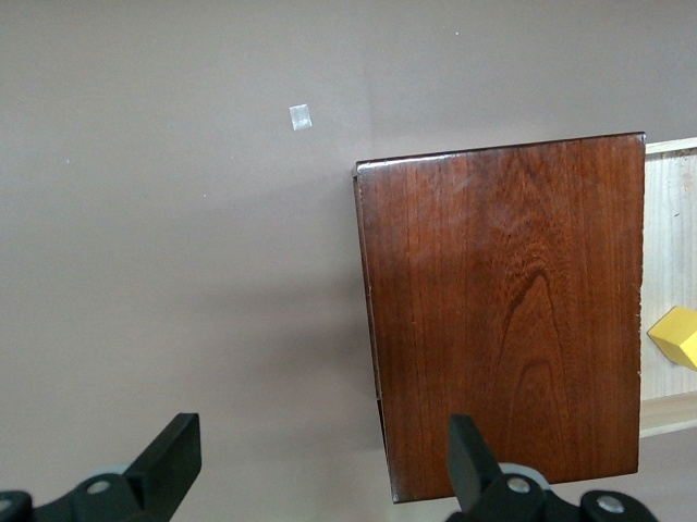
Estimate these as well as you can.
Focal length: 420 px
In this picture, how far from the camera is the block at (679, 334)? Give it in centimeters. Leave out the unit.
47.4
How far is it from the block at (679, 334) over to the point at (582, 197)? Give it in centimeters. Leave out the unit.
23.7
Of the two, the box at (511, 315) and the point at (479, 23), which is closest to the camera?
box at (511, 315)
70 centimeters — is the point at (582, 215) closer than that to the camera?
Yes
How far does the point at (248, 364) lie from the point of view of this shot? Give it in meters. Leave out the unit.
0.617
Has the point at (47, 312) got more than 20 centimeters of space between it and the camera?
Yes
